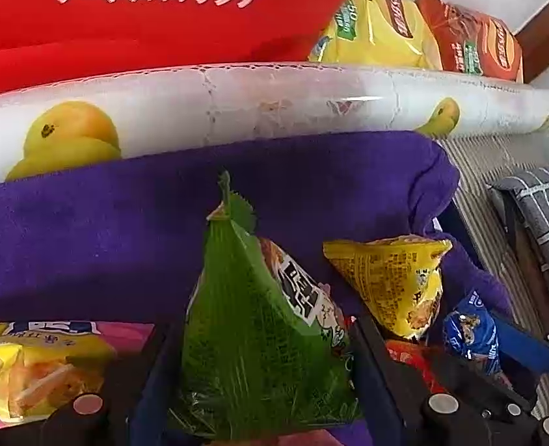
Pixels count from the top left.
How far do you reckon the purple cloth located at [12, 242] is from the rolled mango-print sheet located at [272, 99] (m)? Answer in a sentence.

The rolled mango-print sheet located at [272, 99] lies at a distance from the purple cloth located at [12, 242] of about 0.138 m.

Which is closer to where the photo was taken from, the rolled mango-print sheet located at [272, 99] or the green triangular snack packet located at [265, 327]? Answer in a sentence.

Comparing the rolled mango-print sheet located at [272, 99] and the green triangular snack packet located at [265, 327], the smaller distance from the camera belongs to the green triangular snack packet.

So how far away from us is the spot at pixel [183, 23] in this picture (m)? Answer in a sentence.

The distance from the camera to the spot at pixel [183, 23] is 0.180 m.

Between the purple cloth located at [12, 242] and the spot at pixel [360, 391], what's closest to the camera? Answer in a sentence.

Looking at the purple cloth located at [12, 242] and the spot at pixel [360, 391], the camera sits closer to the spot at pixel [360, 391].

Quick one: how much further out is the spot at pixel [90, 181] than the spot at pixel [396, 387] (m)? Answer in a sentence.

From the camera, the spot at pixel [90, 181] is more distant than the spot at pixel [396, 387] by 0.076 m.

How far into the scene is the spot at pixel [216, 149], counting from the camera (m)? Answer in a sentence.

The camera is separated from the spot at pixel [216, 149] by 0.188 m.

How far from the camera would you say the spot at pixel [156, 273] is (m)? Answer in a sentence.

The spot at pixel [156, 273] sits 0.181 m from the camera.

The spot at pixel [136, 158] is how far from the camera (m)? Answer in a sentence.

The spot at pixel [136, 158] sits 0.168 m from the camera.

